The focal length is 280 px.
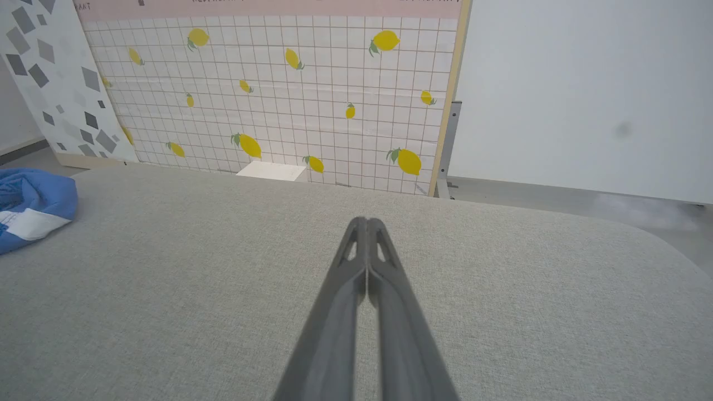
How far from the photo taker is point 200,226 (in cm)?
36.1

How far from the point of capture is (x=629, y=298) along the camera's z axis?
0.904 feet

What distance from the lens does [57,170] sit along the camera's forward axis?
1.276 meters

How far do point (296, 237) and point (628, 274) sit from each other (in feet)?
1.290

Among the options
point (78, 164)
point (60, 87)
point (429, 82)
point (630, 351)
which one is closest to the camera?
point (630, 351)

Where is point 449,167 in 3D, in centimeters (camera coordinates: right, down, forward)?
(36.2, -12.2, 107.6)

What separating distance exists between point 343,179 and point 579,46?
0.833 metres

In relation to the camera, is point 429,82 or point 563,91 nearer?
point 429,82

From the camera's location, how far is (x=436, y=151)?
0.880 meters

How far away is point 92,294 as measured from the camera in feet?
0.882

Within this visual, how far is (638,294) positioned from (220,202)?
53.2 cm

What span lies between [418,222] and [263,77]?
75.7 centimetres

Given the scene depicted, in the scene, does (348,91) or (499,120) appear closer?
(348,91)

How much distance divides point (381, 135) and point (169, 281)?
73.1 cm

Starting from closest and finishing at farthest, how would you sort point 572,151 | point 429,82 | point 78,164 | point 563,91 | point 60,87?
point 429,82
point 563,91
point 572,151
point 60,87
point 78,164

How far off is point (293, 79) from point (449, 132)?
56.1cm

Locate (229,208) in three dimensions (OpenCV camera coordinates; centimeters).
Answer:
(-18.5, 1.4, 40.1)

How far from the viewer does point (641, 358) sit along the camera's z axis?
0.221m

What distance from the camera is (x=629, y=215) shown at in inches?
40.28

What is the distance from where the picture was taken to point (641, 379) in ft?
0.678

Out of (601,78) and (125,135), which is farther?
(125,135)

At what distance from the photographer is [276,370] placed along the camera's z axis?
216mm

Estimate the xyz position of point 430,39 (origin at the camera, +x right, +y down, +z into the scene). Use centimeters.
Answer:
(19.9, -42.5, 73.2)
